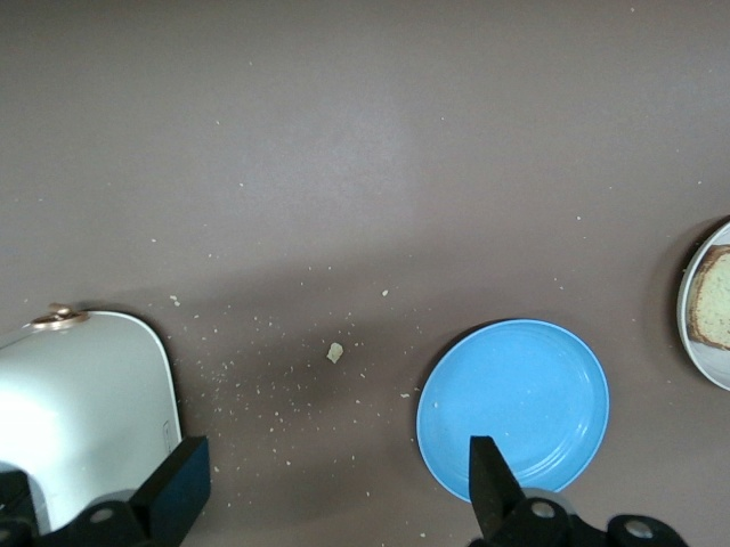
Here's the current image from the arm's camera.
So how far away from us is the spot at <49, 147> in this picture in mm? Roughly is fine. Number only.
375
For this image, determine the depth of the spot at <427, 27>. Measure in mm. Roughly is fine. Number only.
394
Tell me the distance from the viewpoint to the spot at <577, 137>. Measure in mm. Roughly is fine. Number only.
424
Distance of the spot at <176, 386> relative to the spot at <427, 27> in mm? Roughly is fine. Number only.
404
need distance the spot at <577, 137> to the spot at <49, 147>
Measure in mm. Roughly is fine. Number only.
478
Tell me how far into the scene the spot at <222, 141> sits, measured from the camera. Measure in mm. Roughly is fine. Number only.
390
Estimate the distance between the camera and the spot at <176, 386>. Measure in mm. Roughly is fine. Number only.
418
